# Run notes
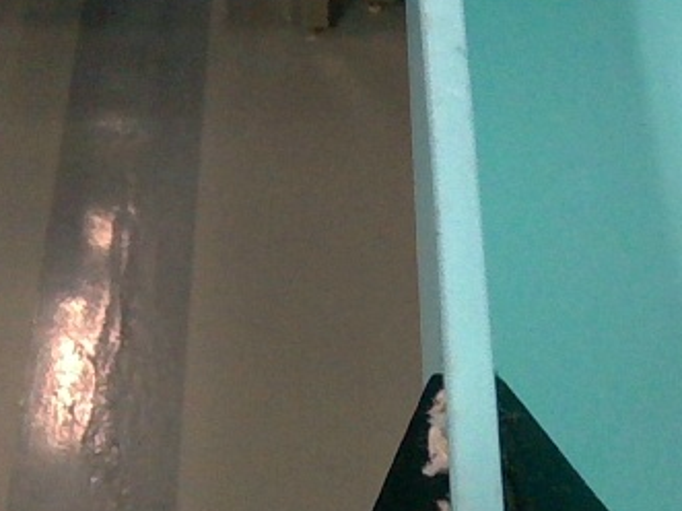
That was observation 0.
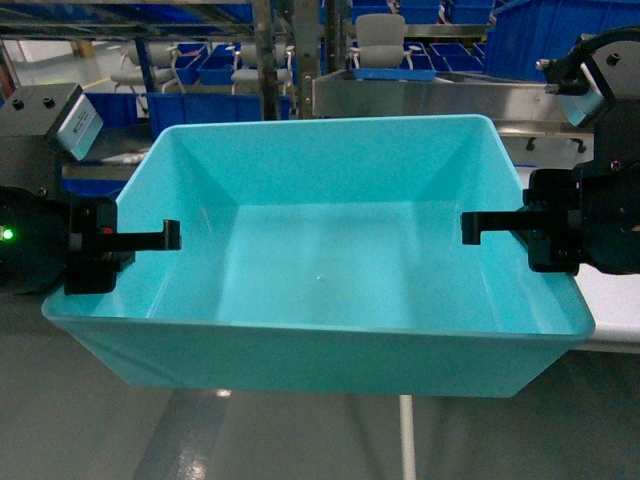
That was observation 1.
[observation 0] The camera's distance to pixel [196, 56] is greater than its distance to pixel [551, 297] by 1.00 m.
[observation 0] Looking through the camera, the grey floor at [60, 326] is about 1.02 m away.
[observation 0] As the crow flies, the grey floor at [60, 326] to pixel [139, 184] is 0.20 m.
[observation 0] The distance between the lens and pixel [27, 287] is 1.04 m.
